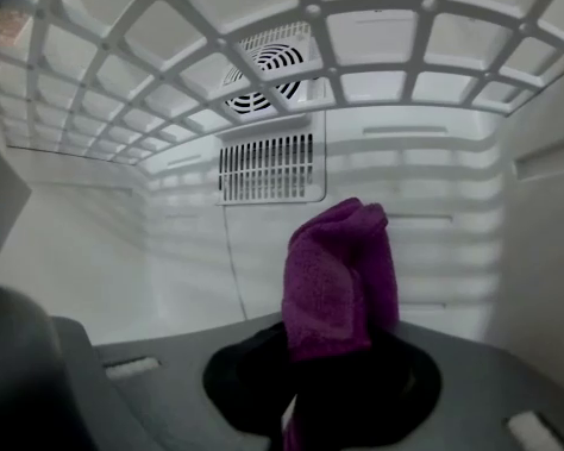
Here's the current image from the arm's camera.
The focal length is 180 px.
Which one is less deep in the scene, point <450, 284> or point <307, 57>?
The closer one is point <450, 284>.

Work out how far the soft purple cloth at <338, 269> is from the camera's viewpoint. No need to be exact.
The soft purple cloth at <338, 269> sits about 0.09m away.

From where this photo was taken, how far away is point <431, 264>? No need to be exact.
Maybe 0.09m.

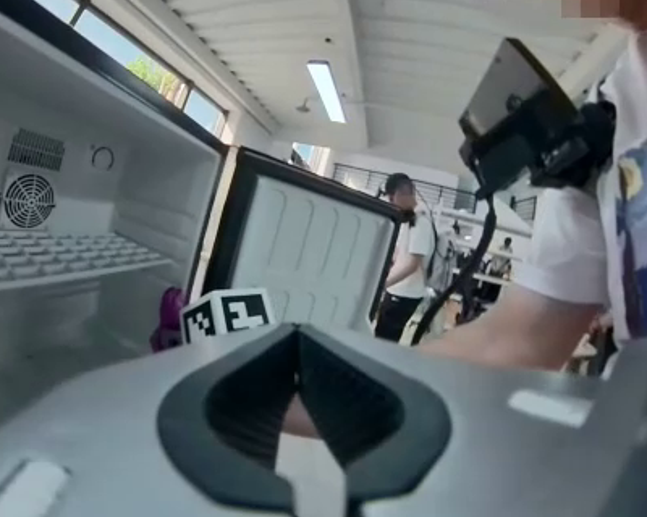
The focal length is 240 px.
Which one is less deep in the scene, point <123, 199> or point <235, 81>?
The closer one is point <123, 199>.

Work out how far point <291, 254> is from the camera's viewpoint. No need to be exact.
Point <291, 254> sits about 0.43m away.

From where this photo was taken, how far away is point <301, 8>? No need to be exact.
Maybe 1.30m.

